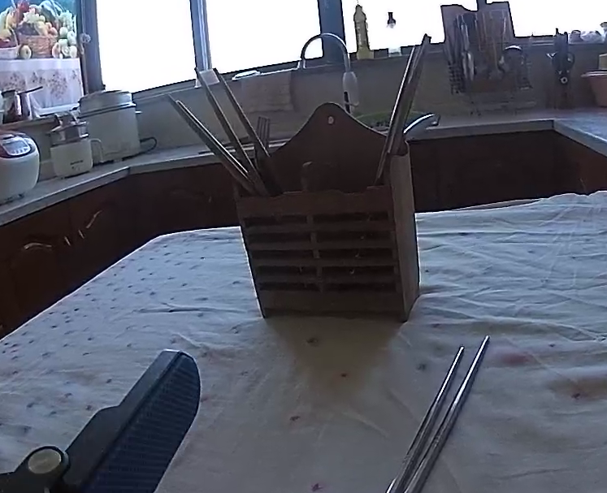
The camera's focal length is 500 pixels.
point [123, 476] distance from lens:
0.079 meters
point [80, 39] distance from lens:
2.319 meters
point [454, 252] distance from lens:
0.544 meters
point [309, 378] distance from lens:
0.355 meters
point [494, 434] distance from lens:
0.253 meters
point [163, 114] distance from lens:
2.227 meters
